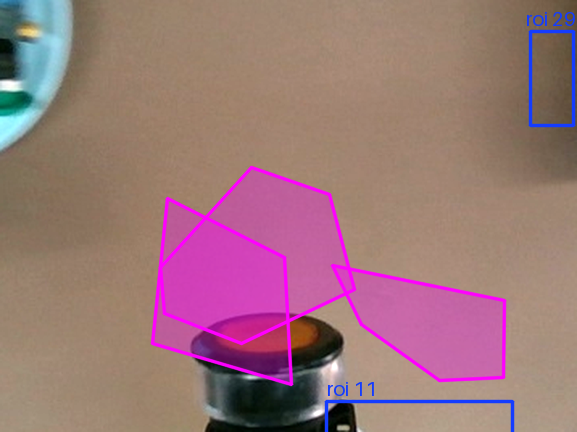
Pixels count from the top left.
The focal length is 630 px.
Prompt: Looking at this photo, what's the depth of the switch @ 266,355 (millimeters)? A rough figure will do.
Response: 136 millimetres

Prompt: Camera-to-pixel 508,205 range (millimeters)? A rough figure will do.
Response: 454 millimetres

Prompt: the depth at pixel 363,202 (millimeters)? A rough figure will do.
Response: 427 millimetres

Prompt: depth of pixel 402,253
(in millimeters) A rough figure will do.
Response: 458 millimetres

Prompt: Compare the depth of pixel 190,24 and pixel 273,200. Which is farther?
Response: Pixel 273,200

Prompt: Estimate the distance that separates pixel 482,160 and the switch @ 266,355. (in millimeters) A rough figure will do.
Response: 331 millimetres

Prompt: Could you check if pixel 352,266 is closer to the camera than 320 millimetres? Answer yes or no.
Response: No

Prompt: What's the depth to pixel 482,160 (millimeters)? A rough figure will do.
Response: 428 millimetres

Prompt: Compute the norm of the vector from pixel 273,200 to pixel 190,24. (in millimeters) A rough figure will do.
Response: 123 millimetres

